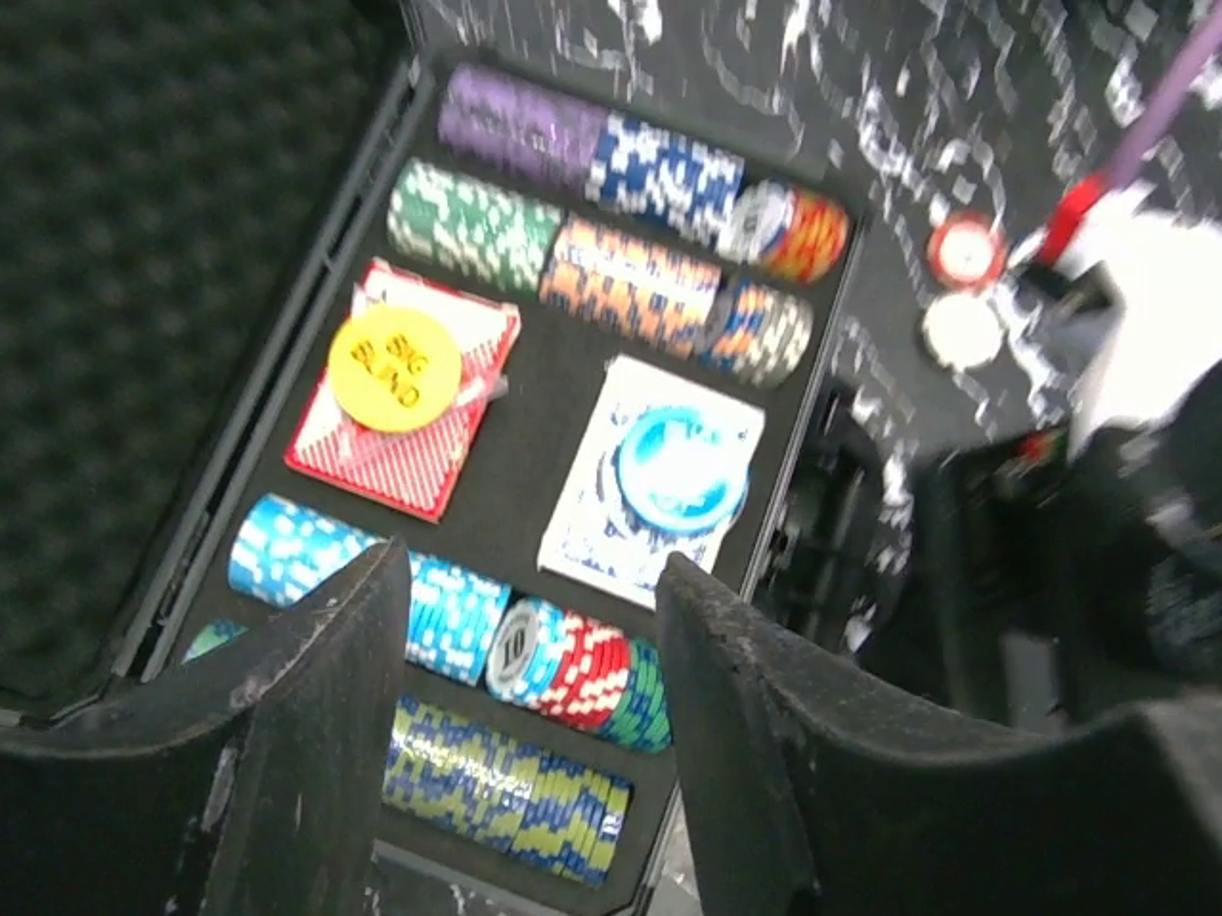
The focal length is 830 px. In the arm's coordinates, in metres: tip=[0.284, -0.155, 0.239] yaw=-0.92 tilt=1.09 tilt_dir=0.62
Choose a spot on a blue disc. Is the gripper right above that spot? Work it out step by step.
Blue disc: at (681, 473)
Where the gripper would land: (509, 605)
Error right in the image: about 0.064 m
Error up in the image: about 0.049 m
Image right, in the arm's axes = (cos(yaw), sin(yaw)) = (cos(-0.92), sin(-0.92)) = (0.606, -0.796)
Image up, in the arm's axes = (-sin(yaw), cos(yaw)) = (0.796, 0.606)
Move = error right * image right + error up * image up = 0.064 * (0.606, -0.796) + 0.049 * (0.796, 0.606) = (0.078, -0.021) m
Goal = tip + move = (0.284, -0.155) + (0.078, -0.021) = (0.362, -0.176) m
Length of the move = sqrt(0.078^2 + (-0.021)^2) = 0.081 m
Lined up (within 0.02 m)? 0.081 >= 0.02, so no
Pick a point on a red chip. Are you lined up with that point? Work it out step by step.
Red chip: at (968, 243)
Where the gripper would land: (509, 605)
Error right in the image: about 0.232 m
Error up in the image: about 0.184 m
Image right, in the arm's axes = (cos(yaw), sin(yaw)) = (cos(-0.92), sin(-0.92)) = (0.606, -0.796)
Image up, in the arm's axes = (-sin(yaw), cos(yaw)) = (0.796, 0.606)
Move = error right * image right + error up * image up = 0.232 * (0.606, -0.796) + 0.184 * (0.796, 0.606) = (0.287, -0.073) m
Goal = tip + move = (0.284, -0.155) + (0.287, -0.073) = (0.571, -0.228) m
Length of the move = sqrt(0.287^2 + (-0.073)^2) = 0.296 m
Lined up (within 0.02 m)? 0.296 >= 0.02, so no
